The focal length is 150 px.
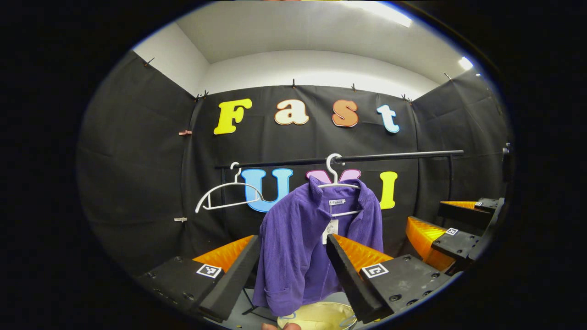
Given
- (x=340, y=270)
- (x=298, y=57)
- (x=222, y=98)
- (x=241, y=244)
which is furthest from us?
(x=298, y=57)

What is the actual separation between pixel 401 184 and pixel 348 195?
0.76 m

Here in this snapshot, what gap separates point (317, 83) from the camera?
3.380ft

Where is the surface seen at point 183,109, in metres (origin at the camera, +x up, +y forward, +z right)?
(0.527, 0.854, -0.889)

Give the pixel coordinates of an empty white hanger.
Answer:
[227,195]

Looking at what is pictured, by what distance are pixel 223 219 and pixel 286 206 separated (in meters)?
0.80

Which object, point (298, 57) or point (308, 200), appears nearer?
point (308, 200)

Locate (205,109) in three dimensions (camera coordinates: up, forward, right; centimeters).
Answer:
(54.0, 97.6, -72.4)

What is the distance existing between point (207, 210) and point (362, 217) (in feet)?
3.33

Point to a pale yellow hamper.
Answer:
(316, 316)

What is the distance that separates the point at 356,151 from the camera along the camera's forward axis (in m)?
0.92

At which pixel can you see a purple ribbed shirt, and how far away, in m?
(293, 243), 0.340 m

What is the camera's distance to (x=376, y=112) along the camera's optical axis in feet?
3.04

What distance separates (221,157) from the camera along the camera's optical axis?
0.94m

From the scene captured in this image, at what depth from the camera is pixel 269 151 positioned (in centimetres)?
93.9

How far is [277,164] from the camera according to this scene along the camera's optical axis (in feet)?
1.59

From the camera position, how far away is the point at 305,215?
1.152 feet

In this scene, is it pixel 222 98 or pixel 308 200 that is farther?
pixel 222 98

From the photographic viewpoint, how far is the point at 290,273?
1.022ft

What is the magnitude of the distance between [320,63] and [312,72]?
0.24 metres

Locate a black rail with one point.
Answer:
(394, 156)
